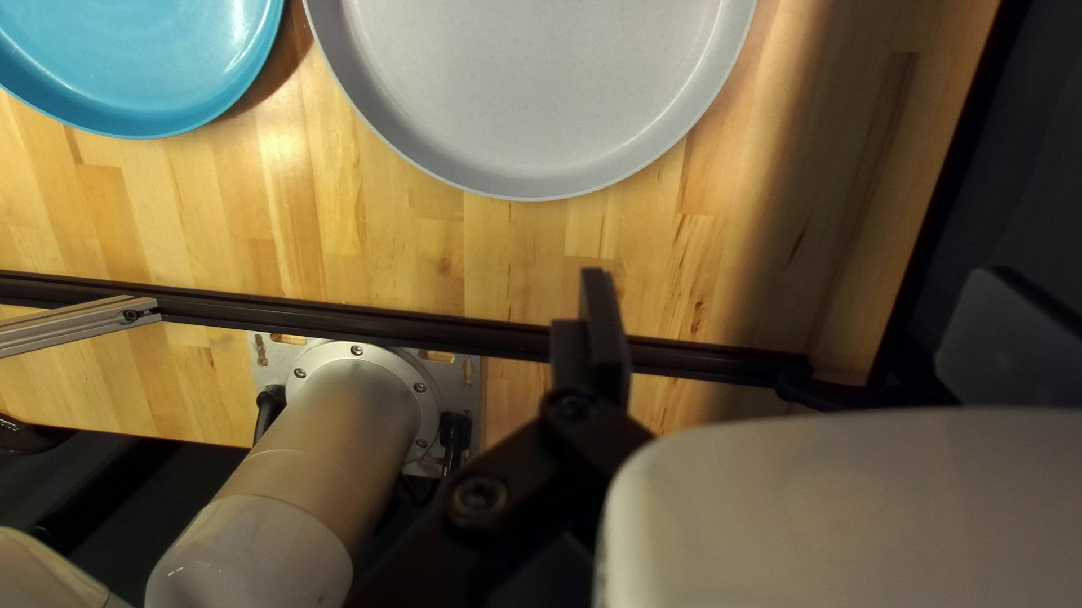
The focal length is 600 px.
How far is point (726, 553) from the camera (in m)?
0.064
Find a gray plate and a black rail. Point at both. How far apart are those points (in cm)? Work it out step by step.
Gray plate: pixel (530, 186), depth ~ 38.3 cm
Black rail: pixel (452, 326), depth ~ 44.2 cm
Difference in the image plane ~ 10.9 cm
Depth difference = 44.2 - 38.3 = 5.9 cm
Total distance = sqrt(difference in the image plane**2 + depth difference**2) = sqrt(10.9**2 + 5.9**2) = 12.4 cm
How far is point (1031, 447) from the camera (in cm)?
7.3
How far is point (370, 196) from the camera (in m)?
0.413
